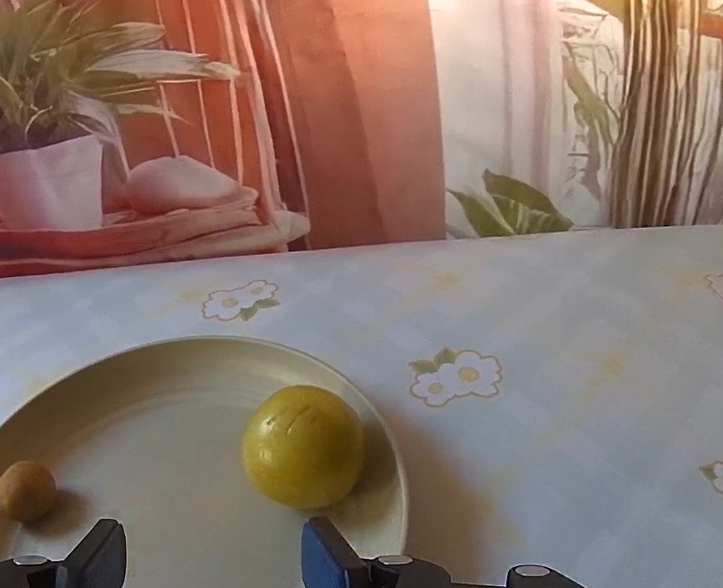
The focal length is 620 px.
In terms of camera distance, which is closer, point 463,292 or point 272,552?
point 272,552

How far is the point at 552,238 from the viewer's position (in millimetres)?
399

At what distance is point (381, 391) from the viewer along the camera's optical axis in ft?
0.975

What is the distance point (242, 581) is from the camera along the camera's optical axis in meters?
0.214

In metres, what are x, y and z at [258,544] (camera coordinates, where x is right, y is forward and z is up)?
(-0.038, 0.226, -0.096)

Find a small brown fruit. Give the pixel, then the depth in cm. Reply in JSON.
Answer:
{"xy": [25, 489], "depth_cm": 22.9}

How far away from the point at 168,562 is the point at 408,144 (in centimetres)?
35.6

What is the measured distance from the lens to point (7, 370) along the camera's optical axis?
0.330 meters

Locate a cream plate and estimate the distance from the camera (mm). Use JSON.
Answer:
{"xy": [39, 418], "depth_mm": 265}

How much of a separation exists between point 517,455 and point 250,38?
1.062 feet

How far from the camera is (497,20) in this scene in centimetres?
41.4

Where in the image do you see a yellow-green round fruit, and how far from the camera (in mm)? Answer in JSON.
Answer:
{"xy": [303, 447], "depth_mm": 213}

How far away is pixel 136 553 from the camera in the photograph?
0.224 m

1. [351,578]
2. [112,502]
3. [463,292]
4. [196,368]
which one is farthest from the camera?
[463,292]

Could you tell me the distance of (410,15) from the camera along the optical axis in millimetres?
413

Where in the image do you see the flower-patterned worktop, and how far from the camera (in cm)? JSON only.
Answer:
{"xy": [578, 334], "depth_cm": 31.9}

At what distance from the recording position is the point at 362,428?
0.230 metres

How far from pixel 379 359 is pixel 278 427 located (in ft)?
0.345

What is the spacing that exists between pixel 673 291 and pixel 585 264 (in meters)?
0.058

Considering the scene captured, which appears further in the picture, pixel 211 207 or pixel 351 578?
pixel 211 207

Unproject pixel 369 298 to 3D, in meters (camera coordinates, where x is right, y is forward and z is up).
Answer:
(0.005, 0.357, -0.003)
